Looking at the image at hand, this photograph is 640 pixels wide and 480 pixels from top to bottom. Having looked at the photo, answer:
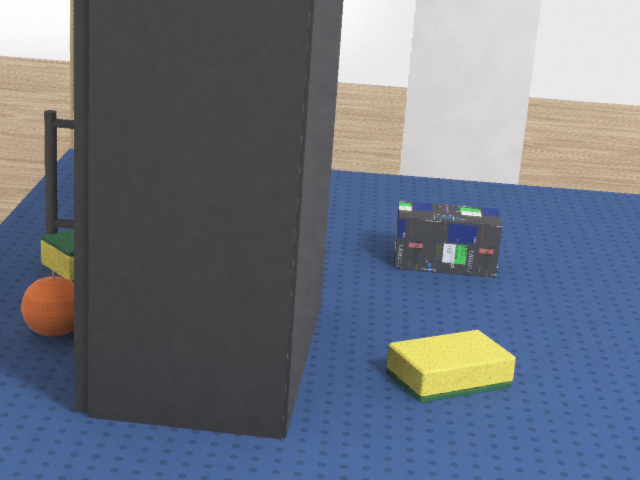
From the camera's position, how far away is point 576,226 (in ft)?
5.835

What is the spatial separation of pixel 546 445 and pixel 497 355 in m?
0.130

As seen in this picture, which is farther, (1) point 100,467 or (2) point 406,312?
(2) point 406,312

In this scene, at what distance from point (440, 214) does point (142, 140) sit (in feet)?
1.958

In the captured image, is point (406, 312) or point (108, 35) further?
point (406, 312)

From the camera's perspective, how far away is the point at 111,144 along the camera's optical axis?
1.056m

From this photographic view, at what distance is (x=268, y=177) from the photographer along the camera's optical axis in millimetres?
1051

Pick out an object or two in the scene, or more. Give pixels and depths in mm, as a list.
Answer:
- sponge (450, 365): 1230 mm

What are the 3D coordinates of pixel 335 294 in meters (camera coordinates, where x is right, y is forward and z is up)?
(0.019, 1.475, -0.066)

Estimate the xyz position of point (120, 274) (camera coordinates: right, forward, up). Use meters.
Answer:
(-0.180, 1.097, -0.031)

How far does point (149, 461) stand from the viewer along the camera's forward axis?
3.555ft

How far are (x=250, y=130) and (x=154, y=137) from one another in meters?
0.084

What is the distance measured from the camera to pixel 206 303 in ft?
3.601

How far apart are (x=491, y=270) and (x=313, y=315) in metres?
0.323

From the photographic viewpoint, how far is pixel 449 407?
121.9 centimetres

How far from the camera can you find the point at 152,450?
1102mm

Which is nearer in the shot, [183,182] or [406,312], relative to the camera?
[183,182]

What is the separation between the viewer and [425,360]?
48.69 inches
